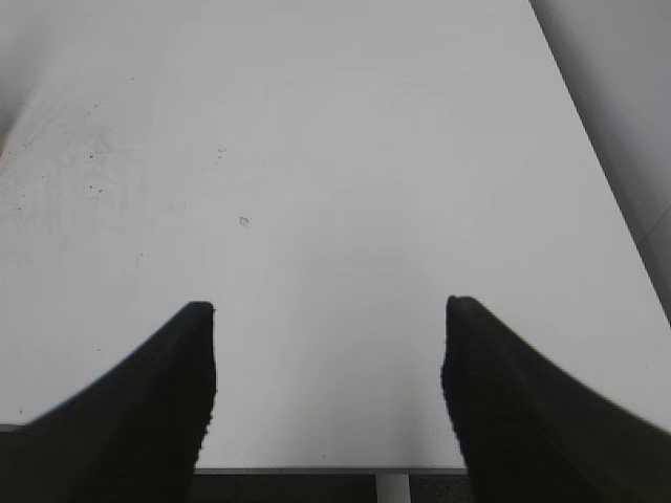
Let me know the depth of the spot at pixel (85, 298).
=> The spot at pixel (85, 298) sits about 36.6 cm away.
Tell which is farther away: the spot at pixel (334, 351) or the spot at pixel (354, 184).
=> Probably the spot at pixel (354, 184).
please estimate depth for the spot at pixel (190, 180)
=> Roughly 43.6 cm.
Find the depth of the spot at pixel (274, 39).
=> Around 56.3 cm.
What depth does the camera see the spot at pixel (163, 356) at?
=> Close to 9.1 cm.
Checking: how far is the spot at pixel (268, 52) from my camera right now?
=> The depth is 54.7 cm.
